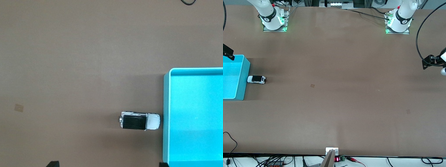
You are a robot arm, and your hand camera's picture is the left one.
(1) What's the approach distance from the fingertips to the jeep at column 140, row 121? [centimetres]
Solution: 35.2 cm
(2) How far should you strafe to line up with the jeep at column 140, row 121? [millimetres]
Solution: Right 70 mm
